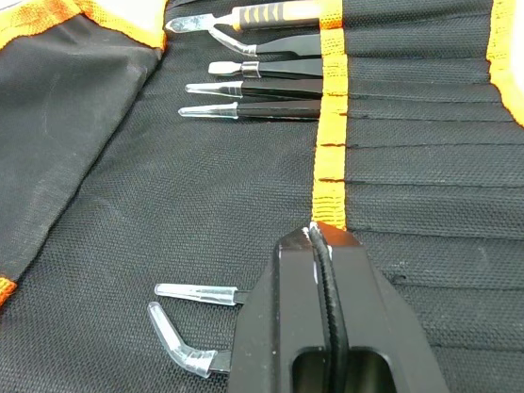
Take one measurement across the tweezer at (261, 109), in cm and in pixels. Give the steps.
Physical size ≈ 5.8 cm
Edge pixels: (179, 109), (319, 109)
Size in the image = 319 − 179 = 140 px
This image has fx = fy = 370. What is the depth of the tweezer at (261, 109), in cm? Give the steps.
Depth = focal length × physical size ÷ size in the image = 370 × 5.8 ÷ 140 = 15.3 cm
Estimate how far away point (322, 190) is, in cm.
11.5
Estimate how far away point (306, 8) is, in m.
0.16
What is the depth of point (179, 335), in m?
0.10
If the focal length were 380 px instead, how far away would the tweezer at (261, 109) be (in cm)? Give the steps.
Depth = focal length × physical size ÷ size in the image = 380 × 5.8 ÷ 140 = 15.7 cm
